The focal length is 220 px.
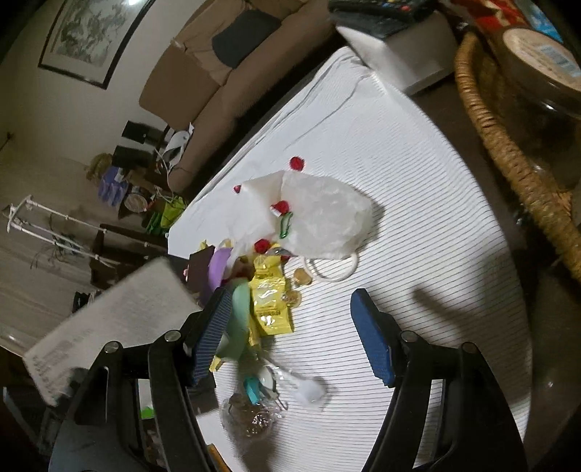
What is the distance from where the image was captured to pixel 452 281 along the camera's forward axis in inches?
5.85

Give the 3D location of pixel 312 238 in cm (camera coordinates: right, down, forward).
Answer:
(2.6, 0.5, 24.3)

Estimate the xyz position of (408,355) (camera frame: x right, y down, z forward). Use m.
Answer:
(0.042, 0.043, 0.062)

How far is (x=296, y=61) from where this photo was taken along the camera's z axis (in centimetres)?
73.4

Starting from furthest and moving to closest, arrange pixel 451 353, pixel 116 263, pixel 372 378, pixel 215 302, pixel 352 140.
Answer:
pixel 116 263
pixel 352 140
pixel 372 378
pixel 215 302
pixel 451 353

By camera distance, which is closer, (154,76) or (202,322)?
(202,322)

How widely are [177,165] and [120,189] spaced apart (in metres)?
0.965

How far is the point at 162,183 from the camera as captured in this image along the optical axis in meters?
1.269

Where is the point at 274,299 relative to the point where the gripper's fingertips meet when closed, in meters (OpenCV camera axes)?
(-0.018, 0.046, 0.144)

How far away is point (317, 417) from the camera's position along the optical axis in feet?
0.619

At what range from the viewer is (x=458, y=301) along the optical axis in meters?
0.139

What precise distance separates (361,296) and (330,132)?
0.911 ft

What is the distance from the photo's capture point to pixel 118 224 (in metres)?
1.681

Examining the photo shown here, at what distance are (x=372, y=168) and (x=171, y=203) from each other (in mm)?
1511

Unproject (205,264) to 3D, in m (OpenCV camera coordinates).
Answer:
(-0.162, 0.060, 0.414)

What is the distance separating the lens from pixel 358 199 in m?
0.214

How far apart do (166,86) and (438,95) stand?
167.5 centimetres

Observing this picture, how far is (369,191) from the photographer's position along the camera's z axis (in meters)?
0.236

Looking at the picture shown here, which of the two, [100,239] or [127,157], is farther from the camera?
[127,157]

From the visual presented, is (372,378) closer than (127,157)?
Yes

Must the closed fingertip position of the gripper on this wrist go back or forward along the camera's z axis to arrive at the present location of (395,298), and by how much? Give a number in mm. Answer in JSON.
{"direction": "forward", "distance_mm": 54}

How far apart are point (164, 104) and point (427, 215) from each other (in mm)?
1786

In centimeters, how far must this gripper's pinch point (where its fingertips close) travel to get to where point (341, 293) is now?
11.5

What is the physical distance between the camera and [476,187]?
147mm

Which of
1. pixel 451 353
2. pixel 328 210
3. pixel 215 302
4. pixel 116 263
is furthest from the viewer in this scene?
pixel 116 263

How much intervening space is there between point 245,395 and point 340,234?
282 mm

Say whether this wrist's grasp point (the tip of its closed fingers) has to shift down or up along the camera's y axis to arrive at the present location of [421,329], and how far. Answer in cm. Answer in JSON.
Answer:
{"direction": "down", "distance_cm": 4.6}
